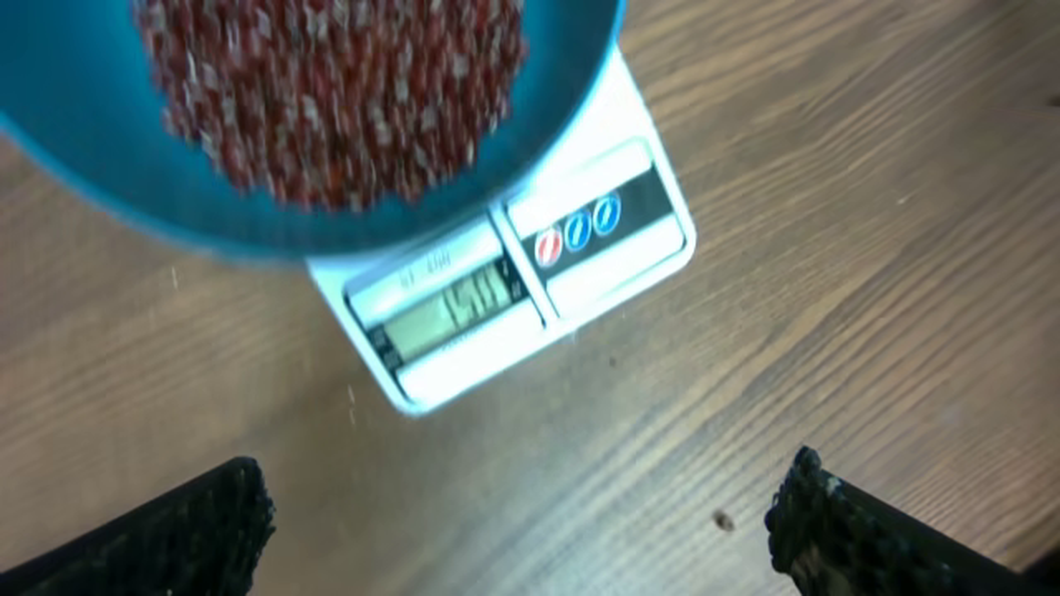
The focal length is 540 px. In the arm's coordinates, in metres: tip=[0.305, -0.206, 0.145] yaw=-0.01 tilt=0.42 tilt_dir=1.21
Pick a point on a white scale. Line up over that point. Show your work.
White scale: pixel (451, 305)
Where the gripper would land: (482, 358)
Gap right in the image: about -0.013 m
Gap up in the image: about 0.023 m
Image right, in the arm's axes = (cos(yaw), sin(yaw)) = (cos(-0.01), sin(-0.01)) = (1.000, -0.010)
Image up, in the arm's axes = (-sin(yaw), cos(yaw)) = (0.010, 1.000)
Move = gap right * image right + gap up * image up = -0.013 * (1.000, -0.010) + 0.023 * (0.010, 1.000) = (-0.013, 0.023) m
Target = tip + move = (0.305, -0.206) + (-0.013, 0.023) = (0.292, -0.183) m
Length of the move = sqrt((-0.013)^2 + 0.023^2) = 0.026 m
Already lined up (within 0.02 m)? 0.026 >= 0.02, so no
